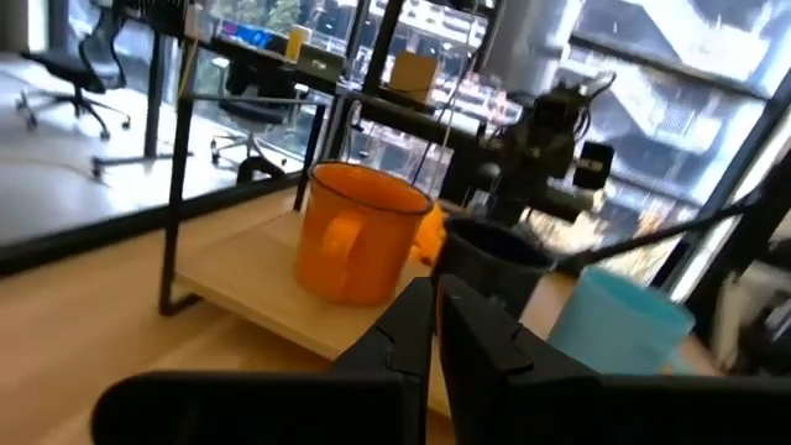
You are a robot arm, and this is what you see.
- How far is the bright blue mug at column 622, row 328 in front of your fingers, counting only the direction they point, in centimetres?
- Roughly 15.2 cm.
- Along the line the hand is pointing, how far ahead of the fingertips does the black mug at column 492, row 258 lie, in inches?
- Roughly 7.0 in.
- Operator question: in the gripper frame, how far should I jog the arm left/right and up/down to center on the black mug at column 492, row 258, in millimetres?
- Right 59 mm / down 70 mm.
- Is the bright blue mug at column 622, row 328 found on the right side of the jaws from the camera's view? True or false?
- True.
